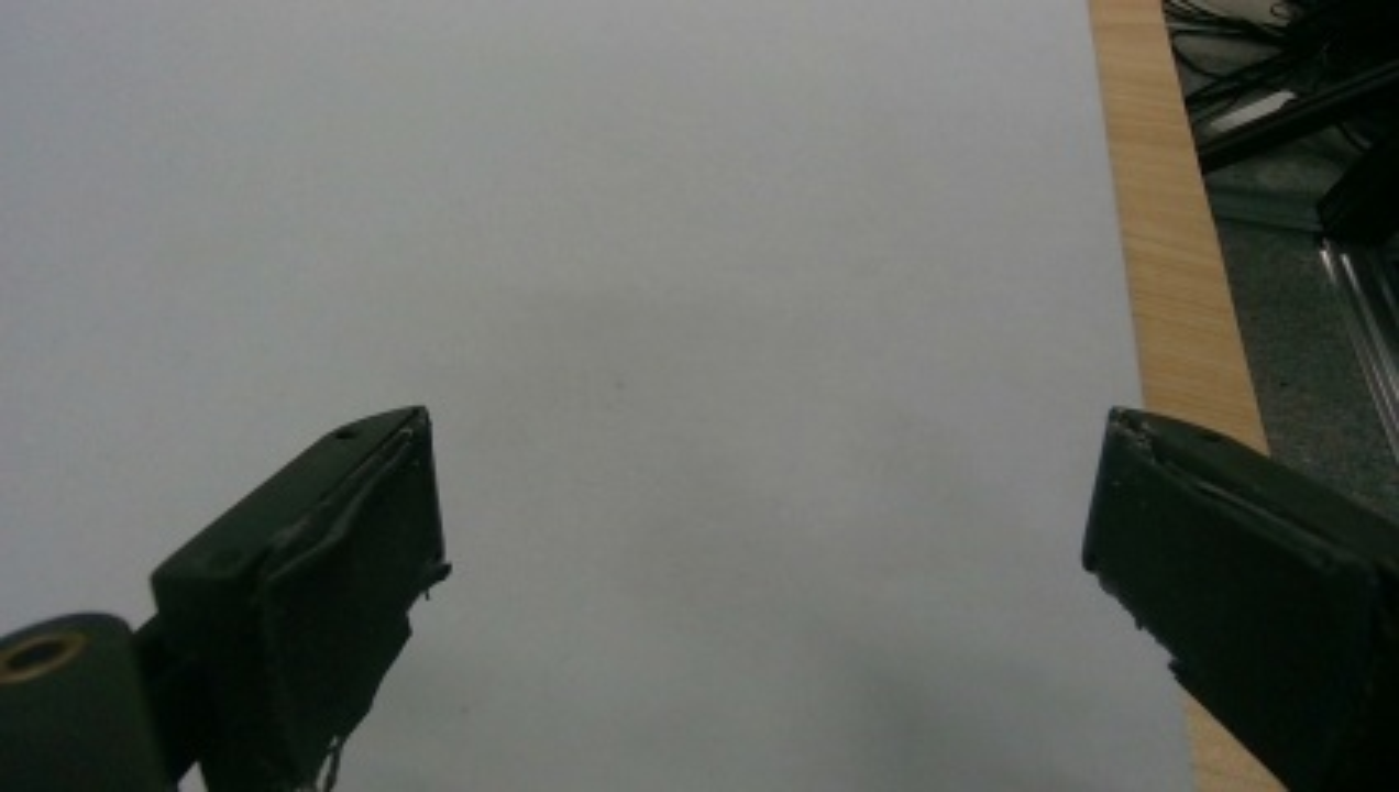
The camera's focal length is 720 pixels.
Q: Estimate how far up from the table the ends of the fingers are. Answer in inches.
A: 1.5
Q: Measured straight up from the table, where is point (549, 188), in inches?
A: 0.0
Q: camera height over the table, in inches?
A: 5.3
